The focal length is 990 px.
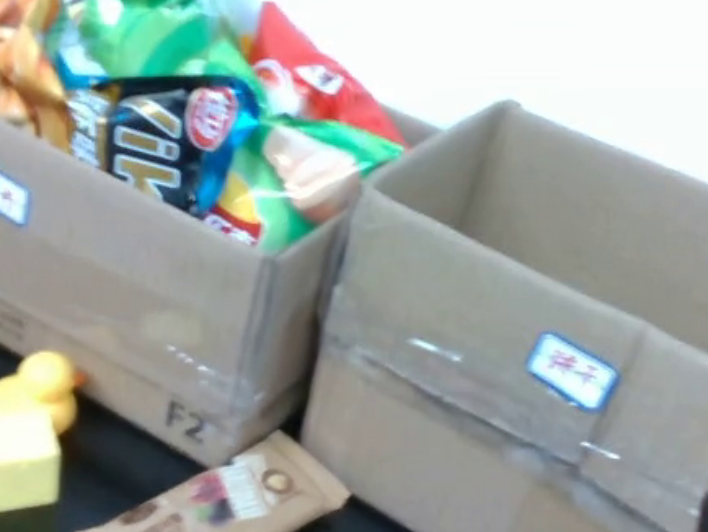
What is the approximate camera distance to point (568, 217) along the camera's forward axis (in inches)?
23.37

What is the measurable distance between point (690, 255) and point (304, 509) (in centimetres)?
26.1

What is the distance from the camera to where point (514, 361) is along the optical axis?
0.435 meters

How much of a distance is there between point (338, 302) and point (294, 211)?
2.23 inches

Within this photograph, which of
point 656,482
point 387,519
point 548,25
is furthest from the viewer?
point 548,25

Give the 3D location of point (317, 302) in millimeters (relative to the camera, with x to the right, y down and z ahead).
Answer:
(-19, 19, 509)

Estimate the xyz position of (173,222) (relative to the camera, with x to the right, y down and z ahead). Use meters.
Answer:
(-0.084, -0.020, 0.465)

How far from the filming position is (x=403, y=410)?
1.590 ft

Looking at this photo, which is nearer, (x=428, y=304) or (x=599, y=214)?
(x=428, y=304)

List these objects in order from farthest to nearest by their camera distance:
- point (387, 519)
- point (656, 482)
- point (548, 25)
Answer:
point (548, 25) → point (387, 519) → point (656, 482)

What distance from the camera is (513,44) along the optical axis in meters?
0.664

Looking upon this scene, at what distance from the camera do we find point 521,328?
427 millimetres

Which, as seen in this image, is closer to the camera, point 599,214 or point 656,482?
point 656,482

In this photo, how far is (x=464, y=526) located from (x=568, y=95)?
307 millimetres

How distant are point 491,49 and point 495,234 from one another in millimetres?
134

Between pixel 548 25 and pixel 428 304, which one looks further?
pixel 548 25

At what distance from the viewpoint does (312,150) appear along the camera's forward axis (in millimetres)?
512

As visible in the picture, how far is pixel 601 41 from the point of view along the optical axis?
63.5 centimetres

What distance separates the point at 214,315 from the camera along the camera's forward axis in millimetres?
481

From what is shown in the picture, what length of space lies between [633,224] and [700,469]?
0.654 ft

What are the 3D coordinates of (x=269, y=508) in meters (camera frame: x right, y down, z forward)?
(-0.042, 0.121, 0.493)

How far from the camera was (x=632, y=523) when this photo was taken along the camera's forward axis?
438 mm

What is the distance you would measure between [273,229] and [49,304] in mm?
132
